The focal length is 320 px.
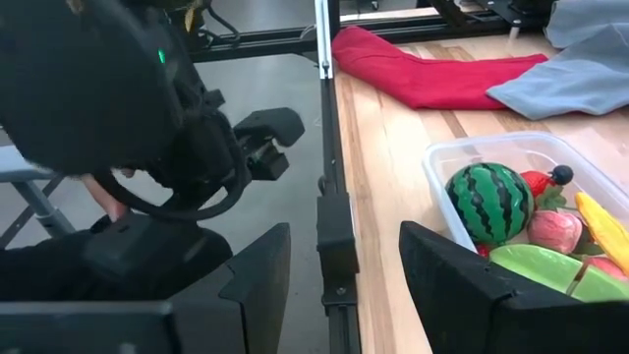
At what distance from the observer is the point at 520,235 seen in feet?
0.74

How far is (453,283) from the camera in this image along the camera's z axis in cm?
7.2

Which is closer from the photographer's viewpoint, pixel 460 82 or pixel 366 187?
pixel 366 187

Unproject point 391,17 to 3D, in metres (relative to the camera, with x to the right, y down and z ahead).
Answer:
(0.147, -0.314, 0.615)

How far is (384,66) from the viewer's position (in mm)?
450

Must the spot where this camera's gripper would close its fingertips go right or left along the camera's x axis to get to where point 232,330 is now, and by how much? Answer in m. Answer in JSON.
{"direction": "left", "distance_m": 0.025}

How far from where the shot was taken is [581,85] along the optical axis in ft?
1.25

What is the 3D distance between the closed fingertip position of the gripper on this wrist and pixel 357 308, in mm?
143

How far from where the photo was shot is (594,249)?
8.45 inches

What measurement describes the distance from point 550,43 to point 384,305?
0.52 meters

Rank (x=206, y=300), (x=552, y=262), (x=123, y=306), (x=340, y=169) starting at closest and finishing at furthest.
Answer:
(x=123, y=306) < (x=206, y=300) < (x=552, y=262) < (x=340, y=169)

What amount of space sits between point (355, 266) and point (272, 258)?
164mm

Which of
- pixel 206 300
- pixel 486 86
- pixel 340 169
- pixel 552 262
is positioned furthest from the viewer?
pixel 486 86

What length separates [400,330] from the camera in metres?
0.21

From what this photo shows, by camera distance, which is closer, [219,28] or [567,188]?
[567,188]

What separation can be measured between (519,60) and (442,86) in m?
0.15

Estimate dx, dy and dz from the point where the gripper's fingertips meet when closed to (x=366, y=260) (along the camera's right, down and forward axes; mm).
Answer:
(30, 46, 147)

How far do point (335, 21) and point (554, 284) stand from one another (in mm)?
481

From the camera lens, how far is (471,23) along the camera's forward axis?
54.5 centimetres

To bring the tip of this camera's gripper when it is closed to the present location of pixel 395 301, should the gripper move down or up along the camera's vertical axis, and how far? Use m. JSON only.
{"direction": "down", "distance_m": 0.070}

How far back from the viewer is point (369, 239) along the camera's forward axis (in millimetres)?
271

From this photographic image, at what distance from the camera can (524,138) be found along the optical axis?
10.51 inches

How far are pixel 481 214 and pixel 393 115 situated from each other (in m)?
0.21

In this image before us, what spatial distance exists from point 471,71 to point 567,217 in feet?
0.98

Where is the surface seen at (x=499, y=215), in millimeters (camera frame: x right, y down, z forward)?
(124, 25, 214)

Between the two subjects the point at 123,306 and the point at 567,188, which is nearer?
the point at 123,306

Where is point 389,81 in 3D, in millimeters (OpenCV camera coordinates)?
(100, -133, 431)
